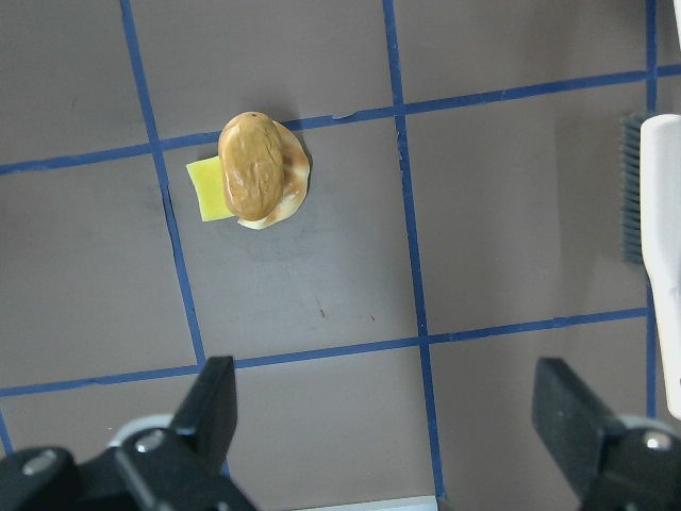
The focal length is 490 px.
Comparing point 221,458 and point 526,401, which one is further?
point 526,401

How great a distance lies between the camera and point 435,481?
53.8 centimetres

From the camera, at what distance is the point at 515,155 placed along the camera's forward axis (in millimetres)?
477

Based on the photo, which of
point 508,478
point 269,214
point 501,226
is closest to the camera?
point 269,214

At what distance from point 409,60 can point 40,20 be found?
0.346m

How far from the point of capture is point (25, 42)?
460 mm

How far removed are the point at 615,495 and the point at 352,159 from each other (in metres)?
0.416

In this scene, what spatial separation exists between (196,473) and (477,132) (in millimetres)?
444

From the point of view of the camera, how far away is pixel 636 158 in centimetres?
47.8

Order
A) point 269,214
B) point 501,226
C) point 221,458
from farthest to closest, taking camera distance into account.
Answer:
point 501,226 → point 269,214 → point 221,458

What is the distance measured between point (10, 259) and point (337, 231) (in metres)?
0.333

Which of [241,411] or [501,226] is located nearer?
[501,226]

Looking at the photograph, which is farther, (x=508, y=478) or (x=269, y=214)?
(x=508, y=478)

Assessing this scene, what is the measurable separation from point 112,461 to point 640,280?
527 mm

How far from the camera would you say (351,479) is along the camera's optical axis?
0.541 metres

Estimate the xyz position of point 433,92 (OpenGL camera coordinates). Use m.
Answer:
(0.084, 0.154, -0.467)

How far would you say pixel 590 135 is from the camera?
474 mm

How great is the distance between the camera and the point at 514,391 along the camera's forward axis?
1.691ft

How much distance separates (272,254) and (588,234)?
0.316 metres

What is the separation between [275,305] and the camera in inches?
19.97

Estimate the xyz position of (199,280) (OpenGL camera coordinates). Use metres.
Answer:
(-0.149, -0.027, -0.503)

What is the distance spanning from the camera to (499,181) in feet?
1.578

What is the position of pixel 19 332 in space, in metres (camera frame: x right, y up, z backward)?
(-0.340, -0.082, -0.512)
